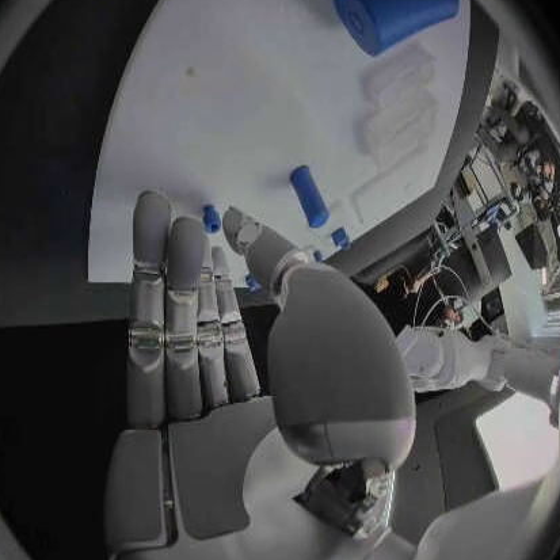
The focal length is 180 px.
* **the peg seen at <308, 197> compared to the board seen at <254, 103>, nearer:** the board
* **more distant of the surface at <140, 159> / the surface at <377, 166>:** the surface at <377, 166>
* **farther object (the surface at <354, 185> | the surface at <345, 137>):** the surface at <354, 185>
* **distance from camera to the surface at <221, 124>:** 9.7 centimeters
